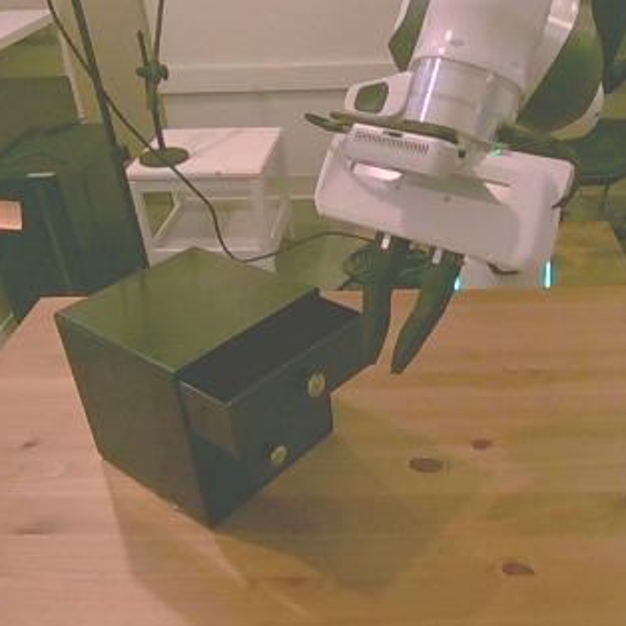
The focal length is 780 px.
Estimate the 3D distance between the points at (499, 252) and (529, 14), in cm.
16.6
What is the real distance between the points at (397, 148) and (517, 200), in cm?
10.9
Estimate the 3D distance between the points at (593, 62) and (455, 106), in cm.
16.7
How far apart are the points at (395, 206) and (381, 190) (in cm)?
1.9
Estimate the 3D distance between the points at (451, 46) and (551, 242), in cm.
15.2
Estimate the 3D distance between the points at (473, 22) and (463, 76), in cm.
3.8
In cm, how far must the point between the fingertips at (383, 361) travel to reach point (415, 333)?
4.1
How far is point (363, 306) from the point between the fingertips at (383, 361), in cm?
4.6
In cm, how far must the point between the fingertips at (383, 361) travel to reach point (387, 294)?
5.3
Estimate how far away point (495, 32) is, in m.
0.54
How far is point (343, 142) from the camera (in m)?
0.61
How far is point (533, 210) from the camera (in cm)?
52.5
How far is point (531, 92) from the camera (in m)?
0.64
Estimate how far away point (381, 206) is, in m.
0.59
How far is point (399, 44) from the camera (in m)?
0.62
